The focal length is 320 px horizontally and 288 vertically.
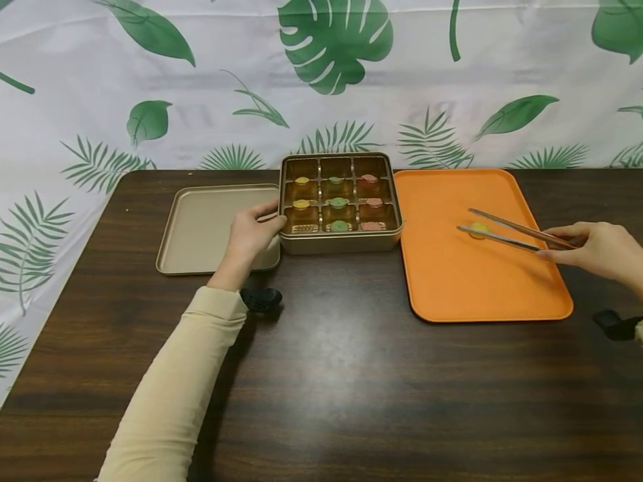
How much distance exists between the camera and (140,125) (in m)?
0.548

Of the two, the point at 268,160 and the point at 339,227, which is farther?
the point at 268,160

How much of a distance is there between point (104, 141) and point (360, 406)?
0.599 meters

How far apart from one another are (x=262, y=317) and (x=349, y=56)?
0.415 m

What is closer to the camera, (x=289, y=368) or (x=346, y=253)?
(x=289, y=368)

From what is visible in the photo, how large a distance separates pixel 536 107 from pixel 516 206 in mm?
172

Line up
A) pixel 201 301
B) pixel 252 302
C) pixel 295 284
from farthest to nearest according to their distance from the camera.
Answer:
pixel 295 284, pixel 252 302, pixel 201 301

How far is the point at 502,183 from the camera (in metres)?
0.550

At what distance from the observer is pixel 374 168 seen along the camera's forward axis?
566 millimetres

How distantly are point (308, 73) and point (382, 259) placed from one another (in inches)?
12.62

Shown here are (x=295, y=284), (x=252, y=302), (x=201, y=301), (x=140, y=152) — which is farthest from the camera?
(x=140, y=152)

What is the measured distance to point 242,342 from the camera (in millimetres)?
425

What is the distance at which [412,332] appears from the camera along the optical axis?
1.390ft

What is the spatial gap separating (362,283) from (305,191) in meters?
0.213

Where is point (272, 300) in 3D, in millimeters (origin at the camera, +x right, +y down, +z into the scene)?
(-61, 83, 403)

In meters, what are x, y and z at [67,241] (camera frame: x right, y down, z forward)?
(-0.416, 0.001, 0.538)

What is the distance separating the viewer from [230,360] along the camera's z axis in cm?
41.7

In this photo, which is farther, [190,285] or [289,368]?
[190,285]

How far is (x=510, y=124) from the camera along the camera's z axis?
51.8 cm

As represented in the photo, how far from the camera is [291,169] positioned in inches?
22.07

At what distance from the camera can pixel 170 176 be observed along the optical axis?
0.610 meters

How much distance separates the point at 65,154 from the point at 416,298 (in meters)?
0.582

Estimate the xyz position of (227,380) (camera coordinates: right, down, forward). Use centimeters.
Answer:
(-11.7, 19.4, 40.4)
